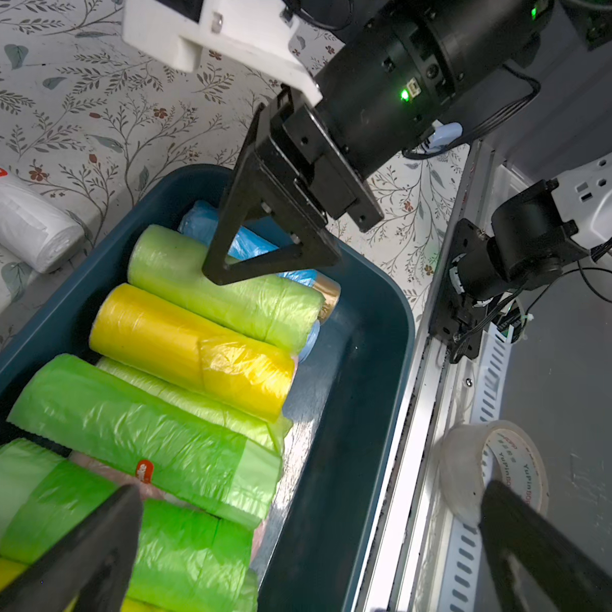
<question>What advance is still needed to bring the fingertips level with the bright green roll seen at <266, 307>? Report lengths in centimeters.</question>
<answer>about 15.3 centimeters</answer>
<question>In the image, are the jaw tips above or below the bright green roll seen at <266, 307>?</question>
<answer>below</answer>
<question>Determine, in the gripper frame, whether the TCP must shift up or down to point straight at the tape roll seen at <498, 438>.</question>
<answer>down</answer>
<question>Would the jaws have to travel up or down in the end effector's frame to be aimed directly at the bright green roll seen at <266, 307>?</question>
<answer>down</answer>
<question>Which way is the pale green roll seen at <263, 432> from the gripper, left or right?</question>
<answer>left</answer>
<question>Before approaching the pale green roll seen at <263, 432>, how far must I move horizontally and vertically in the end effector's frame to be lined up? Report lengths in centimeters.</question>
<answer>3.1 centimeters to the left, then 9.4 centimeters down</answer>
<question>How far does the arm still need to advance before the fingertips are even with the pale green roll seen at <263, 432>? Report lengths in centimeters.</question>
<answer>about 11.3 centimeters</answer>
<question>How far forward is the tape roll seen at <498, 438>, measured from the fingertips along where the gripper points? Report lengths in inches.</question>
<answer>about 7.9 inches</answer>
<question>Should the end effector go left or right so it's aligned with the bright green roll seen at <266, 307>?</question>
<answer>left</answer>
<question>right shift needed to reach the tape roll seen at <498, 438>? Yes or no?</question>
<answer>yes</answer>
